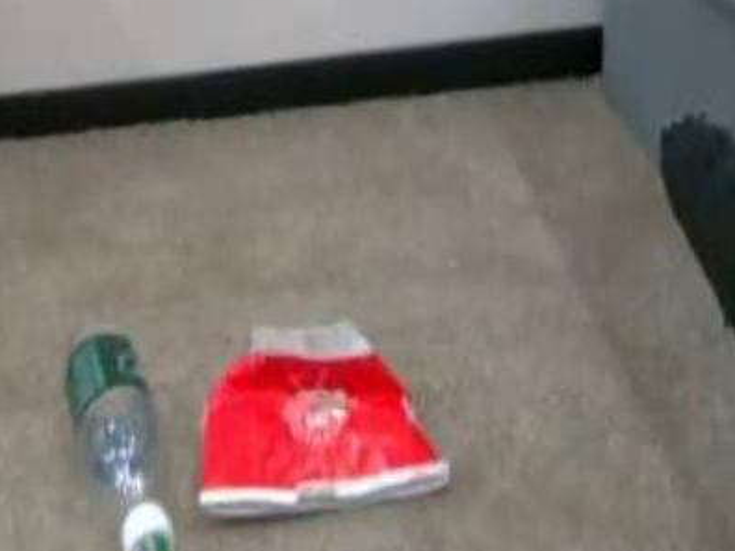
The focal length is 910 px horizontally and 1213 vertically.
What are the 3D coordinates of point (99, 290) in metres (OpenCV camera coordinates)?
(-0.257, 0.012, 0.846)

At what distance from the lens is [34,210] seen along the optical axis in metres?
0.966

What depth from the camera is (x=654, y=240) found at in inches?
34.52

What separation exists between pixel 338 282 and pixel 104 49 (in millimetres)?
454

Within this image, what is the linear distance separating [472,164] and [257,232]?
9.78 inches

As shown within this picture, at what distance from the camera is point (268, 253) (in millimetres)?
884

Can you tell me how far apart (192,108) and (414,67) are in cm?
28.4

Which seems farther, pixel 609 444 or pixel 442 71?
pixel 442 71

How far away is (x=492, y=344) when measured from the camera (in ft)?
2.521

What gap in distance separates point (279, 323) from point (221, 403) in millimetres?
157

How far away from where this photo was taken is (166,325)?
2.614ft

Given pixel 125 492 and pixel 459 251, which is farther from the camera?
pixel 459 251

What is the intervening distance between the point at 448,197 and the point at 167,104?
1.286 feet

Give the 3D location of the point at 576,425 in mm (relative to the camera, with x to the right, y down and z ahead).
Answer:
(144, 78, 690)

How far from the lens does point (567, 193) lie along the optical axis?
949mm

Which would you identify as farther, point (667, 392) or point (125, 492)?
point (667, 392)

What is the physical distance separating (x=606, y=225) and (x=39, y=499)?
1.804 ft

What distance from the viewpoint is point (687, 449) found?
0.672 metres

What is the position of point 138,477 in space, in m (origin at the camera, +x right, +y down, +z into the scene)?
(-0.155, 0.102, 0.606)

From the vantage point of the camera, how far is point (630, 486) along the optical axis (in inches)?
25.43

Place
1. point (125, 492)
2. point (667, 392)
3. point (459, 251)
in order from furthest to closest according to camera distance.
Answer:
point (459, 251)
point (667, 392)
point (125, 492)

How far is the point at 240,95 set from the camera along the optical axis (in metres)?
1.134

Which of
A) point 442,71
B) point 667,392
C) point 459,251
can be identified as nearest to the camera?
point 667,392
